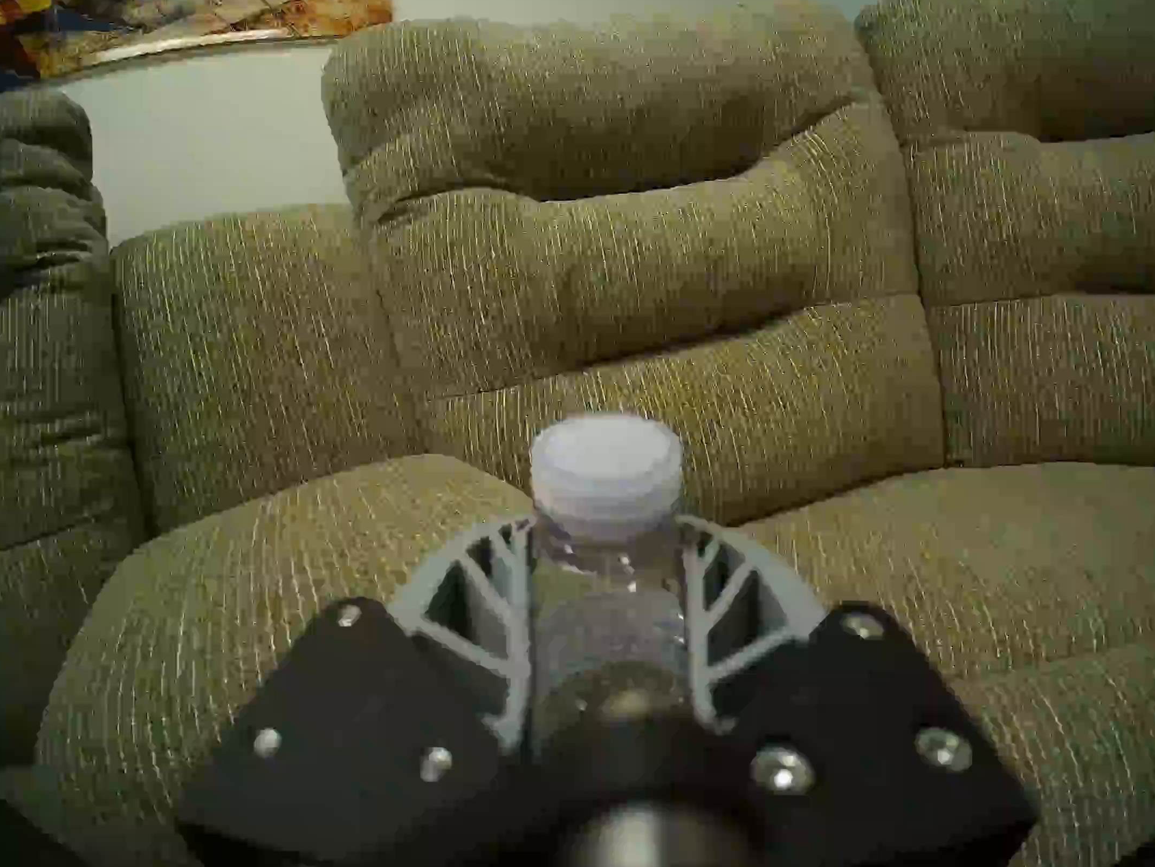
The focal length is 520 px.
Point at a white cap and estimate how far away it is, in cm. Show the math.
Pixel: (607, 471)
Endpoints: (531, 478), (681, 478)
Size in pixels = 681 - 531 = 150 px
Actual size ≈ 2.6 cm
Distance from the camera = focal length * actual size / size in pixels = 520 * 2.6 / 150 = 9.0 cm
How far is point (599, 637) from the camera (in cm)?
9.3
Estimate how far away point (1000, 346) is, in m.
0.58
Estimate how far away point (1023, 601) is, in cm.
32.1
